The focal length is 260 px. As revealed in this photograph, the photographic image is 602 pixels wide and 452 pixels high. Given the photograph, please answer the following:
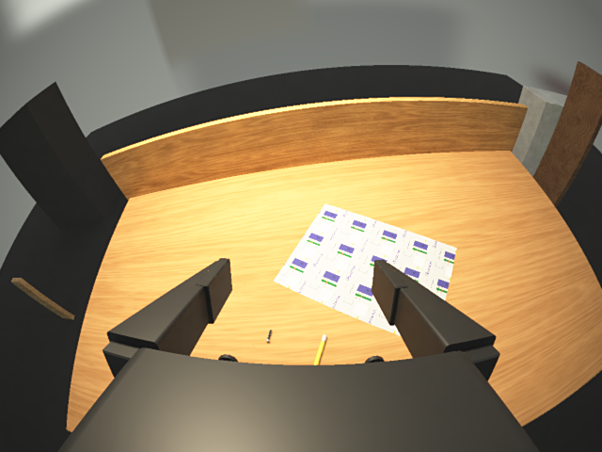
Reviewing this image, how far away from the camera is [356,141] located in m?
0.62

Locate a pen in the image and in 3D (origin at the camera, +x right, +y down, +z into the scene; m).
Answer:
(320, 350), at (0.029, 0.192, 0.372)

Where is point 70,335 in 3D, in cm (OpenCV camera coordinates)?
(-178.0, 84.2, 134.0)

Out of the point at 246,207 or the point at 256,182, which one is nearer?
the point at 246,207

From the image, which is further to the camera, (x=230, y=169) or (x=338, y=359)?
(x=230, y=169)

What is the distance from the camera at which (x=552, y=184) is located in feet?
3.29

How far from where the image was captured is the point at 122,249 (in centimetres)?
57.0

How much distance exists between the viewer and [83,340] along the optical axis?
41.1 cm

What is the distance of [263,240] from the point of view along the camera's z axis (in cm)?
53.2

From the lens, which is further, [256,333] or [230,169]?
[230,169]

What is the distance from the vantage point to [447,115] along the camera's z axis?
1.837 ft

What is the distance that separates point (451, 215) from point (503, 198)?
0.19 m

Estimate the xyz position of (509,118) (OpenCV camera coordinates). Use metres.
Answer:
(0.603, -0.313, 0.547)

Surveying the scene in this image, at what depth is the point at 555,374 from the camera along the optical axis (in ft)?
0.83

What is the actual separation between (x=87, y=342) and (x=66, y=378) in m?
1.64

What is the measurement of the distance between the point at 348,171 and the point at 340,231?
0.19 m

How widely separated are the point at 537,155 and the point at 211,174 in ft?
7.27

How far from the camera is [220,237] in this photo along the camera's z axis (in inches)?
21.73
